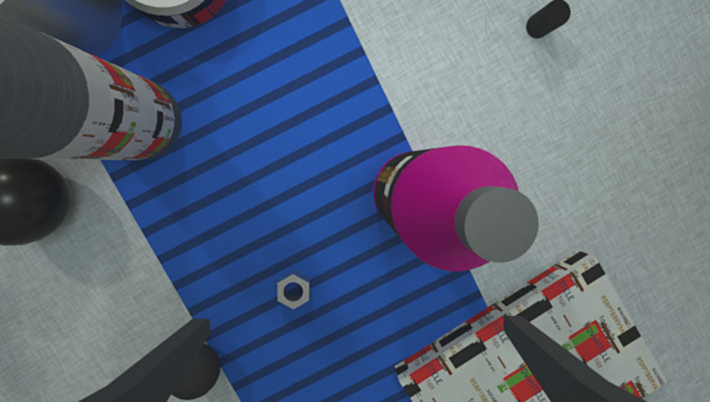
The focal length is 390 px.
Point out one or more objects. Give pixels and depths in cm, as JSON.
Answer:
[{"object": "cap", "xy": [548, 18], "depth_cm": 29.6}, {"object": "bottle", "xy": [77, 103], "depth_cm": 18.9}, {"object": "nut", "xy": [290, 298], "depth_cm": 32.7}, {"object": "ball", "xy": [199, 375], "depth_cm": 29.9}, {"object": "book", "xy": [559, 311], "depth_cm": 32.4}]

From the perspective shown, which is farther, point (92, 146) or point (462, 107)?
point (462, 107)

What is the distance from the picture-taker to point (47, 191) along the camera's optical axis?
0.907 feet

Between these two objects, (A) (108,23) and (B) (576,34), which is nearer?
(A) (108,23)

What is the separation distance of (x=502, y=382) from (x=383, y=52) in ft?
0.955

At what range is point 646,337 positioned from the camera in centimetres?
35.9

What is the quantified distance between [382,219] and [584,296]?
0.585 ft

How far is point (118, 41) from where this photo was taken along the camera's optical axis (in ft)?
1.012

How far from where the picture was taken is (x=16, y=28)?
0.170 metres

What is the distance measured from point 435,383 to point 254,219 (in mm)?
203

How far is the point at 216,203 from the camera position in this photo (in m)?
0.325

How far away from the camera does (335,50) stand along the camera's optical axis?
1.042 feet

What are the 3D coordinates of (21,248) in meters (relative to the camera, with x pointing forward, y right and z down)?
(0.323, -0.275, 0.039)

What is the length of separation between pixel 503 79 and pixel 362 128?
125 mm

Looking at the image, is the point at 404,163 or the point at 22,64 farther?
the point at 404,163

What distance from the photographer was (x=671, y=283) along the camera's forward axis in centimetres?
35.5

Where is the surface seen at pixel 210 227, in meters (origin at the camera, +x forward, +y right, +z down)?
(0.327, -0.120, 0.022)

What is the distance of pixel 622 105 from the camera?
33.6 cm
